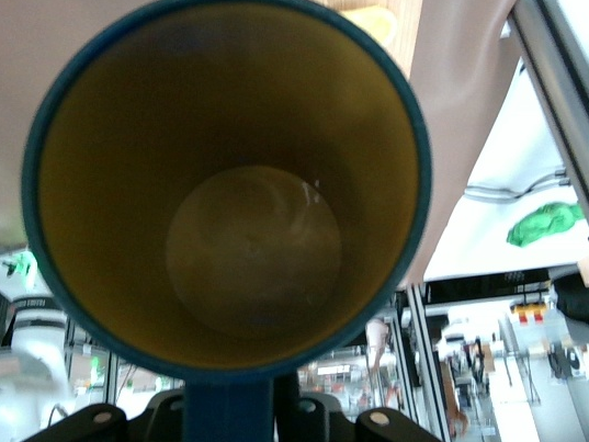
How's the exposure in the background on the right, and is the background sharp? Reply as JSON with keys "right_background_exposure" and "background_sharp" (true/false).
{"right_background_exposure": "overexposed", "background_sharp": false}
Find the distance between the spot at <256, 363> and the camera.
8.5 centimeters.
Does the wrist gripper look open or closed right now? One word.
Closed
Which is closest to the camera between the spot at <120, 48> and the cup at pixel <225, 179>?
The spot at <120, 48>.
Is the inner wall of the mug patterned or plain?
Plain, glossy yellow-brown
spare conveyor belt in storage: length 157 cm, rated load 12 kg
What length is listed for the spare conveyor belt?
157 cm
Tell me which of the spot at <381, 168> and the spot at <140, 278> sits nearer to the lens.
The spot at <381, 168>.
